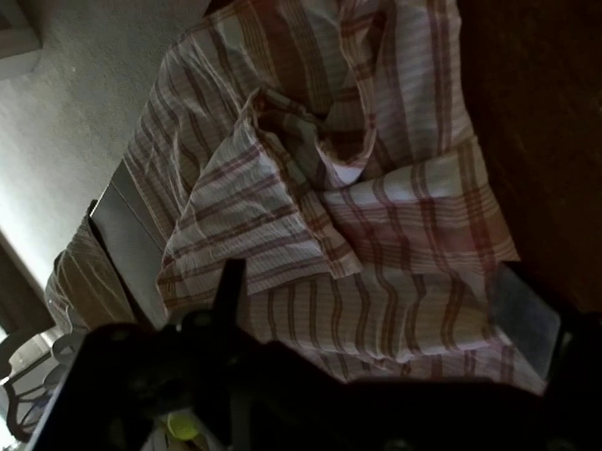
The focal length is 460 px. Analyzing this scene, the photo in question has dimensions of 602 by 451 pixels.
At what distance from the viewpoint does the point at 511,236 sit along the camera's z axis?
0.308m

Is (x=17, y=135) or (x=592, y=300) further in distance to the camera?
(x=17, y=135)

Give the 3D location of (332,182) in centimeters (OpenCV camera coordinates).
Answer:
(2.2, -3.1, 32.9)

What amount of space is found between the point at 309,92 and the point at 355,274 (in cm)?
14.9

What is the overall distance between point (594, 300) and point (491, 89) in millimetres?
147

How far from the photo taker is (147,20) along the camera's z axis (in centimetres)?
161.3

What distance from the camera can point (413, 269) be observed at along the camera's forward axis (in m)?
0.331

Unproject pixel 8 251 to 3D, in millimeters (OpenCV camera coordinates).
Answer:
(-2902, 259, 4441)

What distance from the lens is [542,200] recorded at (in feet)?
0.939

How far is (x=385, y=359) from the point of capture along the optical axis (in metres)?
0.380

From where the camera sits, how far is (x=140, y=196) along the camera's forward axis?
594 millimetres

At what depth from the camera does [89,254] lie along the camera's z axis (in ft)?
2.608

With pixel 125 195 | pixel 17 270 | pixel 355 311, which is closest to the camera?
pixel 355 311

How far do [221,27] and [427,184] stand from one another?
21.1 centimetres

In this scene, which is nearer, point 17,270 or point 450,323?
point 450,323

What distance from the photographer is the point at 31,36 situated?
2.143m

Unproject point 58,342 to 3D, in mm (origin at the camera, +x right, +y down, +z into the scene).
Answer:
(-524, 253, 972)

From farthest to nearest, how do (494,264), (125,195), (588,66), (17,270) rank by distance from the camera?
(17,270)
(125,195)
(494,264)
(588,66)

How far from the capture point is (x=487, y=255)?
0.292 meters

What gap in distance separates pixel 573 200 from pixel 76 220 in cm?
317.0

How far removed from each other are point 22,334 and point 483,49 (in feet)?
16.402

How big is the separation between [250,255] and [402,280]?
0.502 ft

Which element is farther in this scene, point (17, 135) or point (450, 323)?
point (17, 135)
